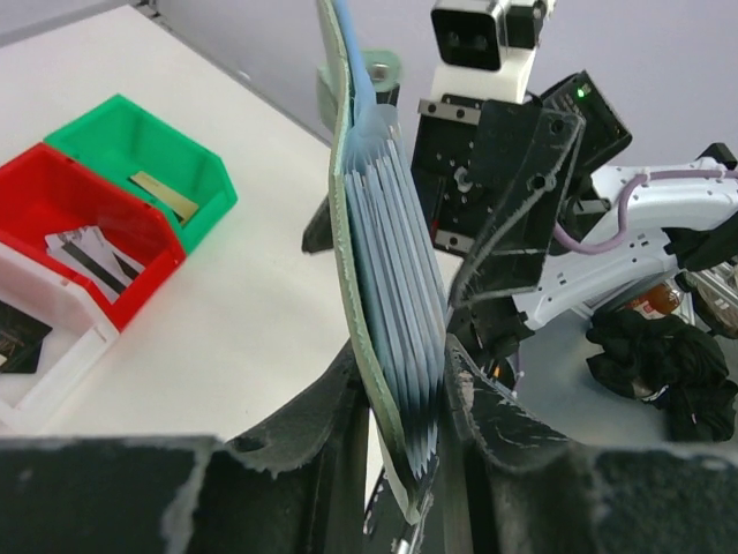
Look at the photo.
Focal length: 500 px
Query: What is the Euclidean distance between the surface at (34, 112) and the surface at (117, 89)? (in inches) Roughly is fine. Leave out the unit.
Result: 5
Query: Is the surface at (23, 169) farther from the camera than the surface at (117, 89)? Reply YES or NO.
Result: NO
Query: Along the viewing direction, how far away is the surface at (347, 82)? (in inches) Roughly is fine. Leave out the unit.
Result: 5
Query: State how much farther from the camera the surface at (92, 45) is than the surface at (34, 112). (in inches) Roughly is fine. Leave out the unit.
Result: 4
